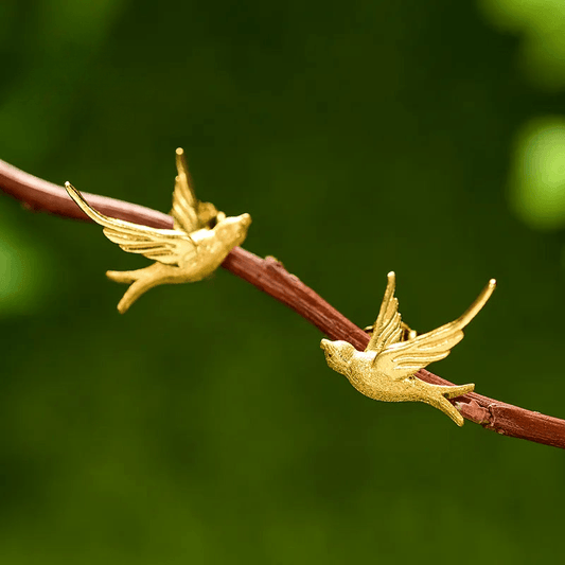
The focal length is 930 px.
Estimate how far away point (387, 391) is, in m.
0.086
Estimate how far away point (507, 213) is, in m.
0.119
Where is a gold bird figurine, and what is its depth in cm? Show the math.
Pixel: (175, 244)
Edges: (113, 242), (247, 227)
Size in the image = sqrt((247 - 113)^2 + (242 - 227)^2) = 135 px
Physical size ≈ 1.3 cm
Distance = focal length * physical size / size in the image = 930 * 1.3 / 135 = 9.0 cm
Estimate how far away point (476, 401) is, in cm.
8.8
